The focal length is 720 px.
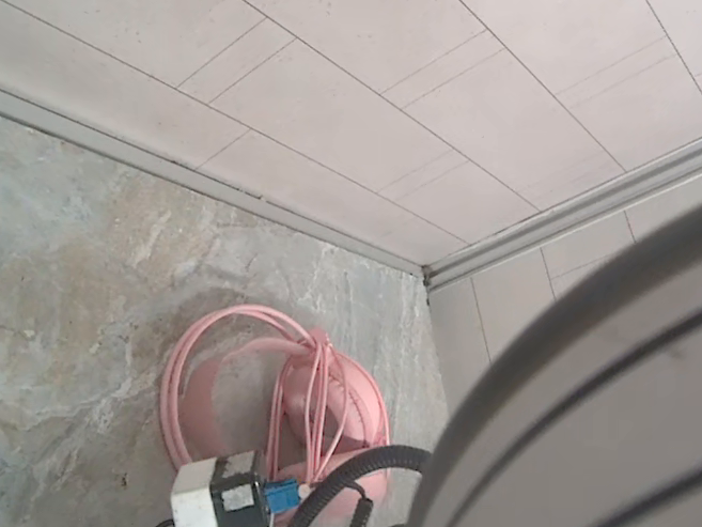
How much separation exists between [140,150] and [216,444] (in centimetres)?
27.6

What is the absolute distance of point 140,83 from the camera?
669 millimetres

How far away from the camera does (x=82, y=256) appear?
629 mm

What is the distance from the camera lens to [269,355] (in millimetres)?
766

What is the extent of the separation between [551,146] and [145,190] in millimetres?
481

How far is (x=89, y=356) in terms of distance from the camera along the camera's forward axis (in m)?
0.603

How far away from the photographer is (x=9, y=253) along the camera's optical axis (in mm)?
578

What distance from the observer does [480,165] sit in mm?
883

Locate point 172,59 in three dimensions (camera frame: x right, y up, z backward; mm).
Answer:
(-158, 173, -647)

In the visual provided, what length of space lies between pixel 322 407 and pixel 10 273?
0.914 ft

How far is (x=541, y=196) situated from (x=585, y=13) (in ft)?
1.188

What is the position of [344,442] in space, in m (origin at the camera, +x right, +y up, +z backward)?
(-0.003, -0.153, -0.686)

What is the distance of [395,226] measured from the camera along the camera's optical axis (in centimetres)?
100.5

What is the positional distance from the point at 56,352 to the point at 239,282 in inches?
8.65

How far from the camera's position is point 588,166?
926 millimetres

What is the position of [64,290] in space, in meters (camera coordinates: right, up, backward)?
(-0.228, -0.017, -0.605)

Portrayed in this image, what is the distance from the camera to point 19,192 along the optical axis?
601 mm

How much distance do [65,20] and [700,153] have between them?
75.7 cm
